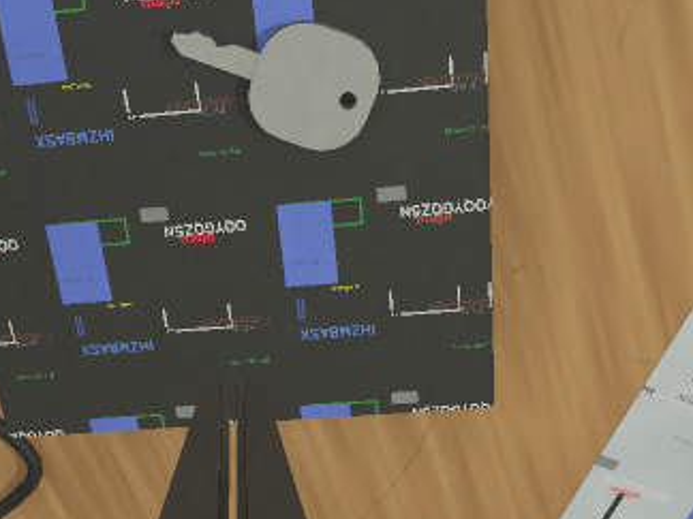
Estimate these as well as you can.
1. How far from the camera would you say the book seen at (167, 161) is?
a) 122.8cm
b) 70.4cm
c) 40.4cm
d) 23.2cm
d
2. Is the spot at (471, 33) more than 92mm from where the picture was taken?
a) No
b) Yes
b
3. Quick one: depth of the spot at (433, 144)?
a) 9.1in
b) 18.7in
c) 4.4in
a
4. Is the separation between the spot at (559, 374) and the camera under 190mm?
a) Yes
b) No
b
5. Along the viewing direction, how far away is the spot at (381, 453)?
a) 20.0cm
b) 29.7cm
b
